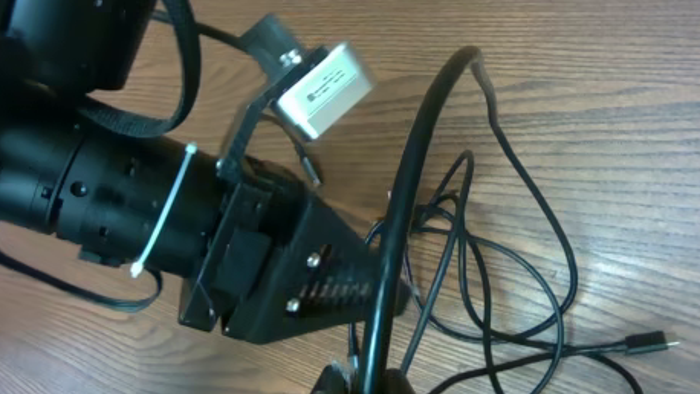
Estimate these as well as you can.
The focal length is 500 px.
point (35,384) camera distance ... 23.9 inches
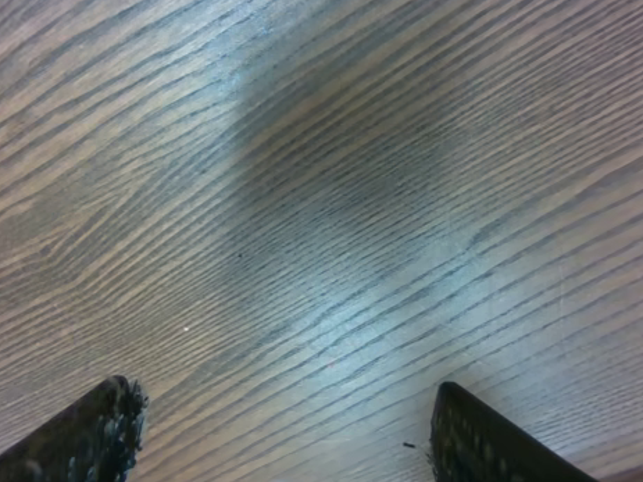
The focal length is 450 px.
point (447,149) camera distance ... 7.2 inches
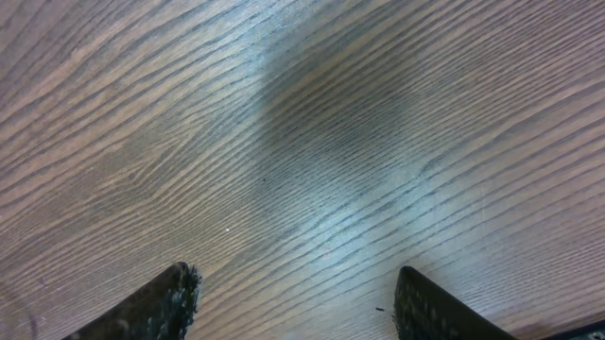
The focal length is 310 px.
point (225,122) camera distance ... 7.4 inches
